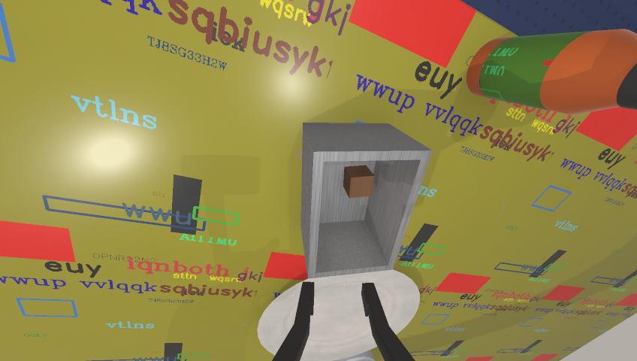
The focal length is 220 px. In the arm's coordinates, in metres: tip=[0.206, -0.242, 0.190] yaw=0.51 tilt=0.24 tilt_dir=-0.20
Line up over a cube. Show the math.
Cube: pixel (358, 181)
Where the gripper would land: (313, 193)
Gap right in the image ≈ 0.041 m
Gap up in the image ≈ 0.024 m
Image right, in the arm's axes = (cos(yaw), sin(yaw)) = (cos(0.51), sin(0.51)) = (0.873, 0.488)
Image up, in the arm's axes = (-sin(yaw), cos(yaw)) = (-0.488, 0.873)
Move = gap right * image right + gap up * image up = 0.041 * (0.873, 0.488) + 0.024 * (-0.488, 0.873) = (0.024, 0.041) m
Goal = tip + move = (0.206, -0.242) + (0.024, 0.041) = (0.230, -0.201) m
Length of the move = sqrt(0.024^2 + 0.041^2) = 0.048 m
Already lined up (within 0.02 m)? 0.048 >= 0.02, so no
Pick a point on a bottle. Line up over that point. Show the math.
Bottle: pixel (559, 71)
Where the gripper would land: (313, 193)
Gap right in the image ≈ 0.144 m
Gap up in the image ≈ 0.119 m
Image right, in the arm's axes = (cos(yaw), sin(yaw)) = (cos(0.51), sin(0.51)) = (0.873, 0.488)
Image up, in the arm's axes = (-sin(yaw), cos(yaw)) = (-0.488, 0.873)
Move = gap right * image right + gap up * image up = 0.144 * (0.873, 0.488) + 0.119 * (-0.488, 0.873) = (0.068, 0.174) m
Goal = tip + move = (0.206, -0.242) + (0.068, 0.174) = (0.274, -0.068) m
Length of the move = sqrt(0.068^2 + 0.174^2) = 0.187 m
Already lined up (within 0.02 m)? 0.187 >= 0.02, so no
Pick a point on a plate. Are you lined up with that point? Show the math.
Plate: pixel (339, 313)
Where the gripper would land: (313, 193)
Gap right in the image ≈ 0.040 m
Gap up in the image ≈ -0.240 m
Image right, in the arm's axes = (cos(yaw), sin(yaw)) = (cos(0.51), sin(0.51)) = (0.873, 0.488)
Image up, in the arm's axes = (-sin(yaw), cos(yaw)) = (-0.488, 0.873)
Move = gap right * image right + gap up * image up = 0.040 * (0.873, 0.488) + (-0.240) * (-0.488, 0.873) = (0.152, -0.190) m
Goal = tip + move = (0.206, -0.242) + (0.152, -0.190) = (0.358, -0.432) m
Length of the move = sqrt(0.152^2 + (-0.190)^2) = 0.243 m
Lined up (within 0.02 m)? 0.243 >= 0.02, so no
